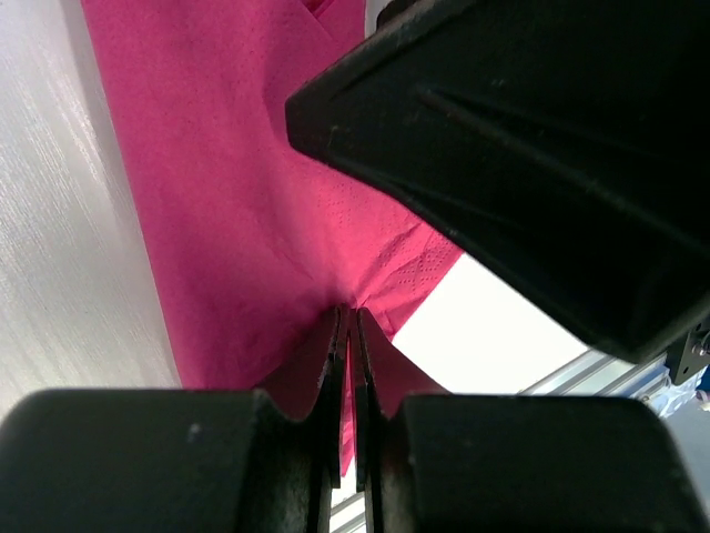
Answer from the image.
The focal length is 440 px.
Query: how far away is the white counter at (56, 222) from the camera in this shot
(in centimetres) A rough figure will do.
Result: ~10 centimetres
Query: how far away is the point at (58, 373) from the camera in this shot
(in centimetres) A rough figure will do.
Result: ~12 centimetres
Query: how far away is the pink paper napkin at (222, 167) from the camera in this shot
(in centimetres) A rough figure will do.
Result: ~11 centimetres
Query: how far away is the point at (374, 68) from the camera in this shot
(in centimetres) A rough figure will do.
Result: ~7 centimetres
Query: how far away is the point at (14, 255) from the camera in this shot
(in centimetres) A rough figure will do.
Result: ~10 centimetres
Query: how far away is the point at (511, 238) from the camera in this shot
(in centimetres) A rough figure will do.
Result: ~8 centimetres
